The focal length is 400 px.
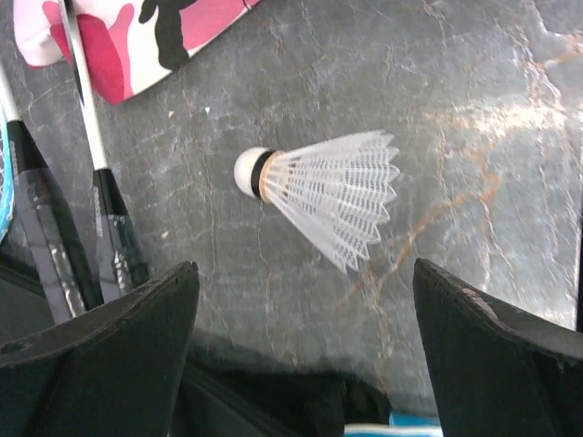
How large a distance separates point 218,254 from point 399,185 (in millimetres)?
111

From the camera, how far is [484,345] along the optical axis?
8.5 cm

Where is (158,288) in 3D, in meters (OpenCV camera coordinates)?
(-0.037, 0.020, 0.114)

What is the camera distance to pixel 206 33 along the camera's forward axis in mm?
218

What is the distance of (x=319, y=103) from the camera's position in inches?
8.42

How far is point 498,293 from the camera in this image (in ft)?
0.640

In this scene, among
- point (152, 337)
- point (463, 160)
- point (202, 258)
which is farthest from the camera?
point (202, 258)

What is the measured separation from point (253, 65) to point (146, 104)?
7.2cm

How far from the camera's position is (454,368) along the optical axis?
0.338 feet

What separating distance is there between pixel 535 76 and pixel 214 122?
0.547 feet

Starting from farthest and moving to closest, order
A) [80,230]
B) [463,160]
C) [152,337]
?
1. [80,230]
2. [463,160]
3. [152,337]

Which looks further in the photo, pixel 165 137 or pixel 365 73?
pixel 165 137

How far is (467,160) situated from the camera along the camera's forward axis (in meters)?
0.194

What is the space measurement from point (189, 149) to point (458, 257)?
0.161 meters

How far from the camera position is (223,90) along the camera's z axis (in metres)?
0.230

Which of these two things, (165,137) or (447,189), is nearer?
(447,189)

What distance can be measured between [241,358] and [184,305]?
4.89 inches

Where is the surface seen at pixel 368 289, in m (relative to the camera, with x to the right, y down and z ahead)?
(0.041, 0.039, 0.214)

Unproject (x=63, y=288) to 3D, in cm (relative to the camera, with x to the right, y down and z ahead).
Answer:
(-12.8, 3.9, 23.0)

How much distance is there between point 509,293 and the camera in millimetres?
194

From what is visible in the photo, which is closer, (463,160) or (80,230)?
(463,160)

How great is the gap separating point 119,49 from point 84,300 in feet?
0.461

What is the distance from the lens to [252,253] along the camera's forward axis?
233 millimetres
